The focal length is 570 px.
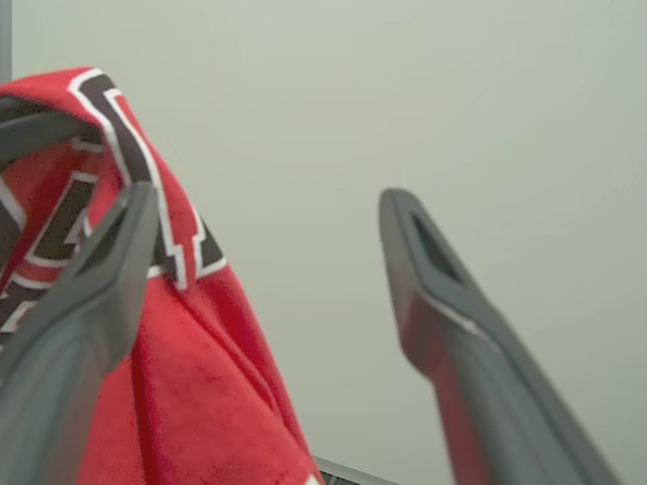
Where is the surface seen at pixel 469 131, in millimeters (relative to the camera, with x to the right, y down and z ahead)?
(159, -122, 623)

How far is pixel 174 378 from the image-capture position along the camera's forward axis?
11.8 cm

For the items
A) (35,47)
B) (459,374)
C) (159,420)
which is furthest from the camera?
(35,47)

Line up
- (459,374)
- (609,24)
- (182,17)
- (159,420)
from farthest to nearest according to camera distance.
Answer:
(182,17) → (609,24) → (159,420) → (459,374)

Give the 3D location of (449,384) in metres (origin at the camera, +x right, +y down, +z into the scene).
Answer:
(0.016, 0.018, 0.077)

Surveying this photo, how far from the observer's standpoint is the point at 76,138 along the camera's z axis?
119 mm

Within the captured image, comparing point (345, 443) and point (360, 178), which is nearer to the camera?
point (360, 178)

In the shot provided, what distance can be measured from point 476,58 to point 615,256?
0.257 metres

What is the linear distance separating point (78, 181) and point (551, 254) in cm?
60.0

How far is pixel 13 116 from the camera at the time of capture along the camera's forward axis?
0.364 ft

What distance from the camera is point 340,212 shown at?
2.274 ft

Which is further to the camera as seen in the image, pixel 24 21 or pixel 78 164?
pixel 24 21

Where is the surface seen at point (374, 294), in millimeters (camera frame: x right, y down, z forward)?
(60, 63, 712)

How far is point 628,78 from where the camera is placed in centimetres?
56.5

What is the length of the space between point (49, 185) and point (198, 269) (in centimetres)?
4.0

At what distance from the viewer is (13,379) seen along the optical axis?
6.9cm

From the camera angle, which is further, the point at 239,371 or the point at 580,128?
the point at 580,128

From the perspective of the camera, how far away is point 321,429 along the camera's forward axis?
0.797 m

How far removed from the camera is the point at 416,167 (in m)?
0.651

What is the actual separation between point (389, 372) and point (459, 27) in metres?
0.425

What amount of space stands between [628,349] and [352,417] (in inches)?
13.35

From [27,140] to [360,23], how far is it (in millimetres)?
562

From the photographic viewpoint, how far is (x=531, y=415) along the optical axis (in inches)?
2.58
